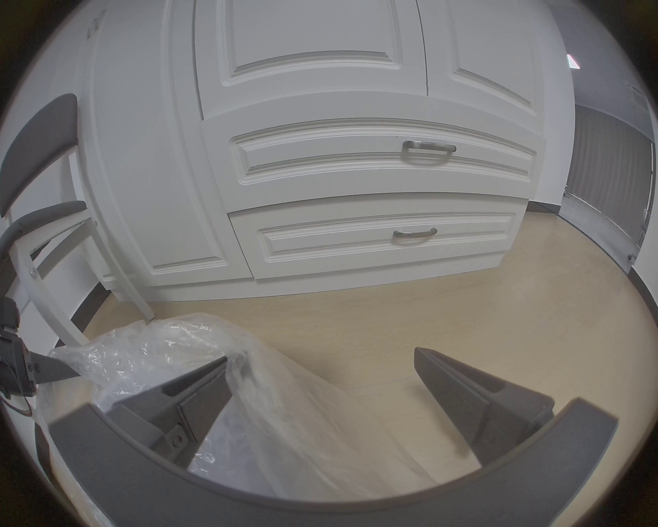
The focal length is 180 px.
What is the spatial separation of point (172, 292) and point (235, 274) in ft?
0.949

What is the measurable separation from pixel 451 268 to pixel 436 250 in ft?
0.385

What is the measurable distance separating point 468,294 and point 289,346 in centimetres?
50.1

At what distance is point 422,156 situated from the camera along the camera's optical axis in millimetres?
272

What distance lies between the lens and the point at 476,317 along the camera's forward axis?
1.190ft

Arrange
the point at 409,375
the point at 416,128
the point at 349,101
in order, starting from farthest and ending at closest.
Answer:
the point at 409,375 → the point at 416,128 → the point at 349,101

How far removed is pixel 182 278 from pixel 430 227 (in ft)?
2.227

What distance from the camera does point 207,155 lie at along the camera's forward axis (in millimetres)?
256

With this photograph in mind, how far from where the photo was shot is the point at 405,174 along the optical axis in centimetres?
29.4

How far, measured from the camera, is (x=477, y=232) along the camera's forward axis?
1.266ft

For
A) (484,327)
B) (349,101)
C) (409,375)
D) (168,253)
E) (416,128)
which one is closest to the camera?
(349,101)

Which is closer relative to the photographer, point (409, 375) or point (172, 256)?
point (409, 375)

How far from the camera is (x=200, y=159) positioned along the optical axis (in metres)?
0.258

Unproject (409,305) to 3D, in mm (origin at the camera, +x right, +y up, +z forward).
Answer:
(208, -106, 427)

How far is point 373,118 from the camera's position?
0.237m

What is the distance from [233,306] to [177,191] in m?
0.337

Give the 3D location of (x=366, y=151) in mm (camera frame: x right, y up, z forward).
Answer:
(64, 192, 270)

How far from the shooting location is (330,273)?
0.453m

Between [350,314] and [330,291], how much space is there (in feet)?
0.301

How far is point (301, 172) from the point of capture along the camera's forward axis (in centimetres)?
28.9

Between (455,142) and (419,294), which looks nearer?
(455,142)

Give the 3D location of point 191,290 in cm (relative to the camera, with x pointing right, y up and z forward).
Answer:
(-42.9, -8.3, 46.8)

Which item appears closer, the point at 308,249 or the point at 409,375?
the point at 409,375
